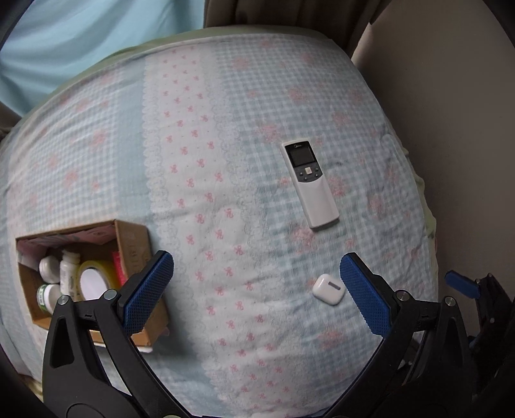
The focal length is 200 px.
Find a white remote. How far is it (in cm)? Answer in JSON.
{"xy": [321, 211], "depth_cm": 31.2}
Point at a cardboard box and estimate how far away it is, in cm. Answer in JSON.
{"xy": [93, 241], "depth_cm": 23.9}
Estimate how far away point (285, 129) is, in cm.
35.2
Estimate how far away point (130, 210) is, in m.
0.288
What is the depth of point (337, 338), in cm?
27.0
